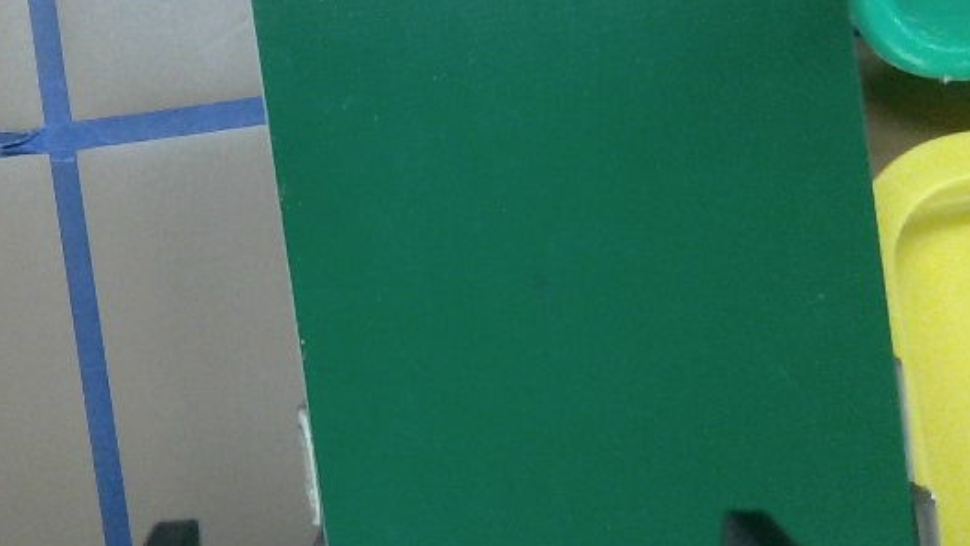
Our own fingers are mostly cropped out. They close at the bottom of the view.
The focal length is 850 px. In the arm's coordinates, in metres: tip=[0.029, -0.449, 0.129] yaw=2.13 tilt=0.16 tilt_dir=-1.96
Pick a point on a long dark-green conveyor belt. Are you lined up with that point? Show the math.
Long dark-green conveyor belt: pixel (550, 11)
Spot straight below the gripper: (462, 451)
Gap right in the image ≈ 0.026 m
Gap up in the image ≈ 0.113 m
Image right, in the arm's axes = (cos(yaw), sin(yaw)) = (cos(2.13), sin(2.13)) = (-0.531, 0.848)
Image up, in the arm's axes = (-sin(yaw), cos(yaw)) = (-0.848, -0.531)
Move = gap right × image right + gap up × image up = 0.026 × (-0.531, 0.848) + 0.113 × (-0.848, -0.531) = (-0.110, -0.038) m
Goal = tip + move = (0.029, -0.449) + (-0.110, -0.038) = (-0.081, -0.487) m
Distance to move = √((-0.110)² + (-0.038)²) = 0.116 m
Lined up (within 0.02 m)? 0.116 ≥ 0.02, so no
